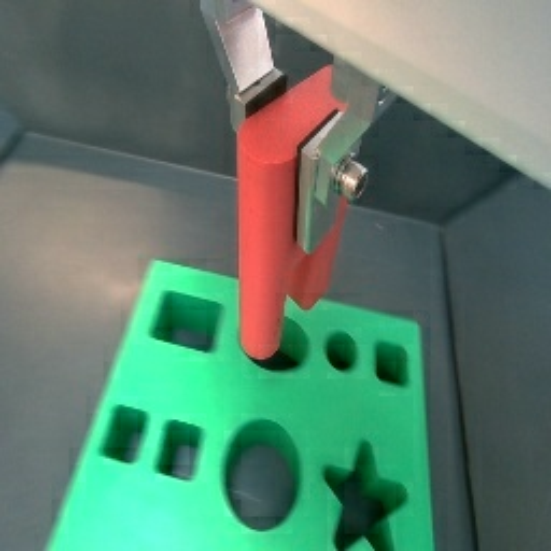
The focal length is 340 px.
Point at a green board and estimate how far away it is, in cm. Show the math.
Position in the image: (341, 401)
Opposite edges: (100, 406), (422, 406)
Span in the image = 422 − 100 = 322 px
Real span ≈ 23.5 cm
Distance = focal length × real span ÷ span in the image = 340 × 23.5 ÷ 322 = 24.8 cm
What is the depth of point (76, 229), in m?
0.369
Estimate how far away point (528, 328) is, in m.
0.281
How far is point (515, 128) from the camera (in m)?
0.062
